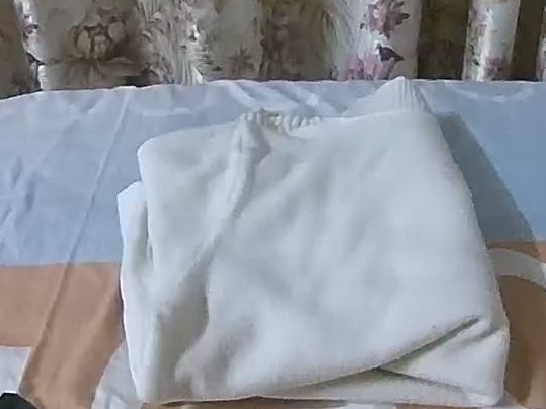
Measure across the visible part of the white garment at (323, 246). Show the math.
Real size ≈ 19.6 cm
Edges: (123, 252), (483, 242)
Size in the image = √((483 − 123)² + (252 − 242)²) = 360 px
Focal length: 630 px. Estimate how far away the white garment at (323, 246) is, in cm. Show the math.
Distance from the camera = focal length × real size ÷ size in the image = 630 × 19.6 ÷ 360 = 34.3 cm
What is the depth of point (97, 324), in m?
0.34
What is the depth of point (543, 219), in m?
0.41
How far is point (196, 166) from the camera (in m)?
0.38
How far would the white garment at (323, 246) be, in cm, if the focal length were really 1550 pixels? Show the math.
Distance from the camera = focal length × real size ÷ size in the image = 1550 × 19.6 ÷ 360 = 84.4 cm
